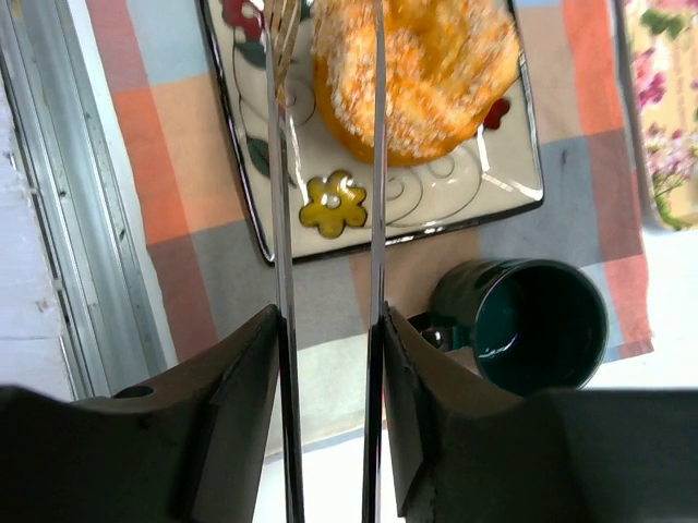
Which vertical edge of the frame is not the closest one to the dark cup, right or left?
left
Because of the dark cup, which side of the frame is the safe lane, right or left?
left
